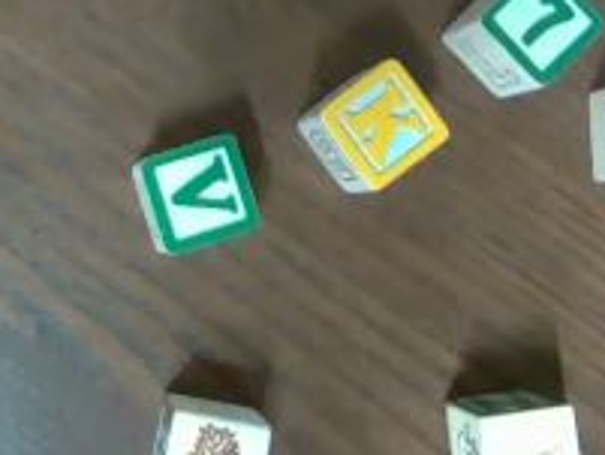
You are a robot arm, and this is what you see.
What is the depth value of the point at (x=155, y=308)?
~32.3cm

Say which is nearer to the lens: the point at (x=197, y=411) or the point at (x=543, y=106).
the point at (x=197, y=411)

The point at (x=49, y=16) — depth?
~31.3cm

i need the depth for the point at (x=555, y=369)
~35.7cm

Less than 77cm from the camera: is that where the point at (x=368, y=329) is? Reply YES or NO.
YES

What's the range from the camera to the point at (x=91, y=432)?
~31.8cm

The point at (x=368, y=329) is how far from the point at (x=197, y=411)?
~7.1cm

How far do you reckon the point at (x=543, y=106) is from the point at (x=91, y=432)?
~18.7cm

